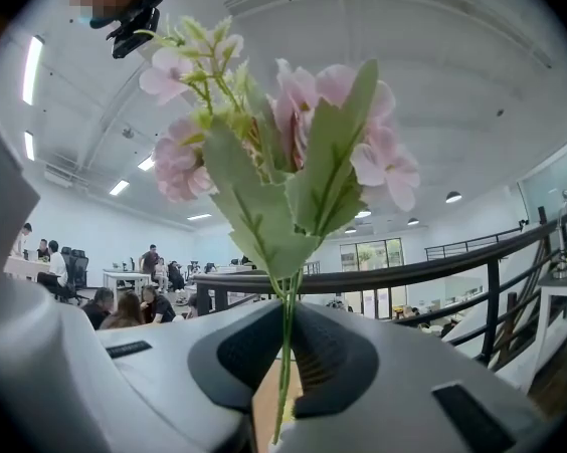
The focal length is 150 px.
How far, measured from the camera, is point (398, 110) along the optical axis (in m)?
2.053

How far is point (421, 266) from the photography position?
0.469 meters

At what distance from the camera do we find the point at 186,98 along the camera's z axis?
5.849 feet

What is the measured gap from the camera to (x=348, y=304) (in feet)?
16.321

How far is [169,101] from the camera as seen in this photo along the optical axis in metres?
1.737

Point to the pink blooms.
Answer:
(291,137)

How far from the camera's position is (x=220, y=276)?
746 mm

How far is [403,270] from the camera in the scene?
490 mm

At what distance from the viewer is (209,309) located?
789mm
